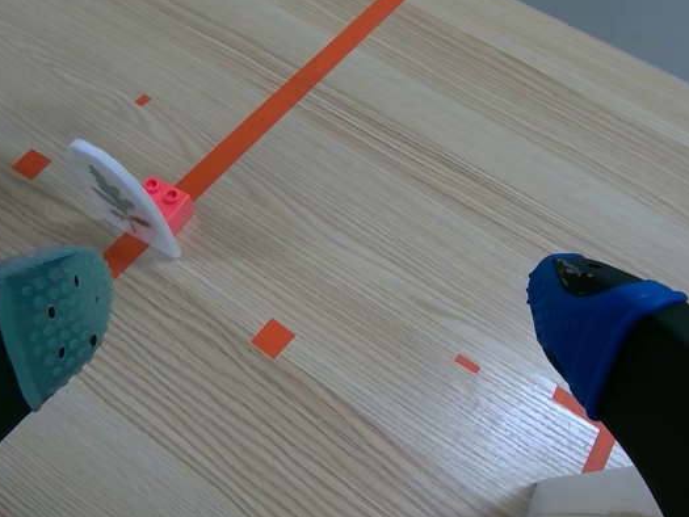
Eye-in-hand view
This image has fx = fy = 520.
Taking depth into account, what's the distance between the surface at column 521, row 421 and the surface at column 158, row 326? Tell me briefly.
I'd say 22.6 centimetres.
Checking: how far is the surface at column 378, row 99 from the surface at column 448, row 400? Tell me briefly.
Just about 23.7 centimetres.
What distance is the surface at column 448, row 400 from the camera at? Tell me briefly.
Depth: 30.4 centimetres.
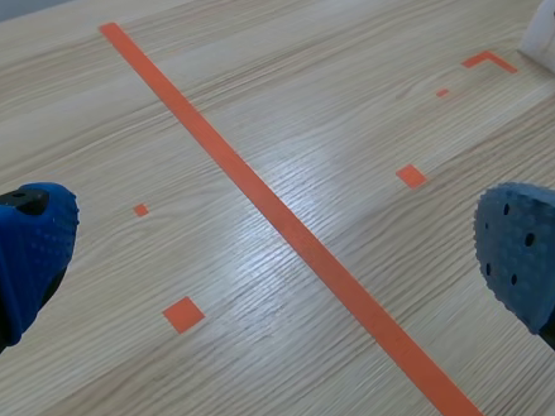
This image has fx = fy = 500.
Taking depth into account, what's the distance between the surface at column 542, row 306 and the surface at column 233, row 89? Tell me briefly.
I'd say 39.2 centimetres.
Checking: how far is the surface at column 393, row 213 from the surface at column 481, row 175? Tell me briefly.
Just about 9.1 centimetres.
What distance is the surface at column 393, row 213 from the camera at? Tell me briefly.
Depth: 38.6 centimetres.
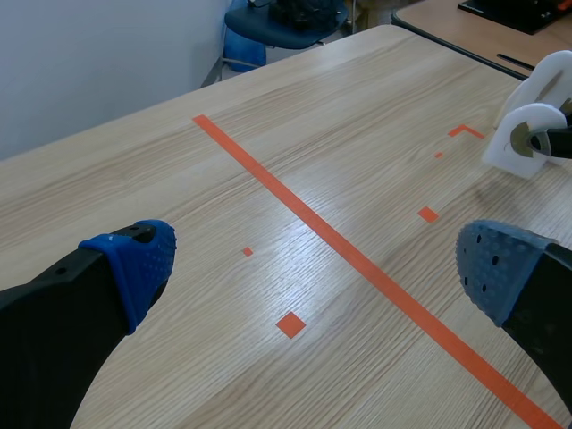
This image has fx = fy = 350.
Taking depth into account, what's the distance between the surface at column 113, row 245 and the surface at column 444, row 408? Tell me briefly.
I'd say 29.7 centimetres.
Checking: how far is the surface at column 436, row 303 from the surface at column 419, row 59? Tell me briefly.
Just about 52.0 centimetres.
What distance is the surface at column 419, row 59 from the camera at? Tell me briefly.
Depth: 66.7 centimetres.
